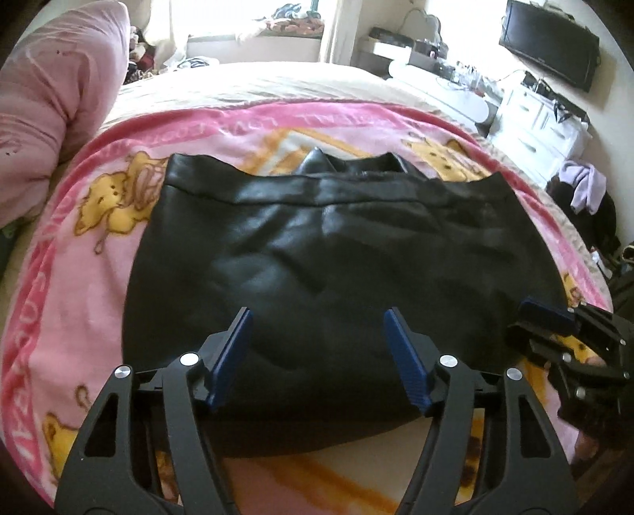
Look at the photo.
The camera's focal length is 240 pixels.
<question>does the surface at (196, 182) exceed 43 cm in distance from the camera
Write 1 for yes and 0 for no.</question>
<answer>0</answer>
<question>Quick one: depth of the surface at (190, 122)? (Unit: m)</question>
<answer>0.398 m</answer>
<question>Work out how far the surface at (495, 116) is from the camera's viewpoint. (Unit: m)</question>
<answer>1.034 m</answer>
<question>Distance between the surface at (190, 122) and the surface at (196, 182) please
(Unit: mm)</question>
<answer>343 mm</answer>
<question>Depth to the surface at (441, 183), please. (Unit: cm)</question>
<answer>26.0 cm</answer>
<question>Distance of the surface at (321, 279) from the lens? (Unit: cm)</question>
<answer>16.8 cm</answer>
